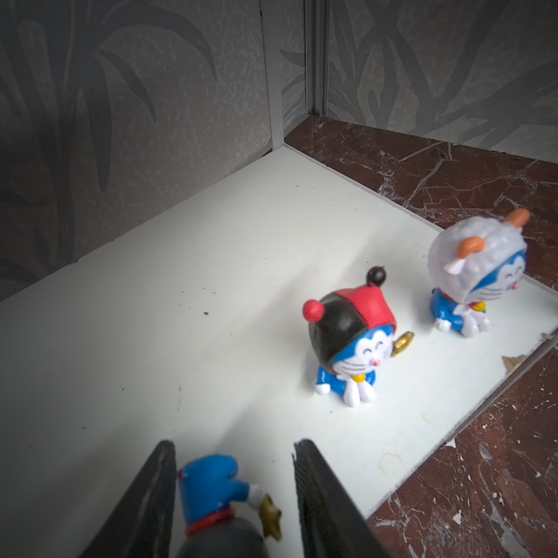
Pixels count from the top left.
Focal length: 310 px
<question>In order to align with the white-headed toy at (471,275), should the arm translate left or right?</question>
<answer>right</answer>
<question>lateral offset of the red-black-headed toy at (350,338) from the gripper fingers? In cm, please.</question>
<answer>4 cm right</answer>
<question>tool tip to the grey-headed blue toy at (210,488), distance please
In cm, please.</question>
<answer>about 1 cm</answer>
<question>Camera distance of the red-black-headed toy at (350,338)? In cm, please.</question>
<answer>about 10 cm</answer>
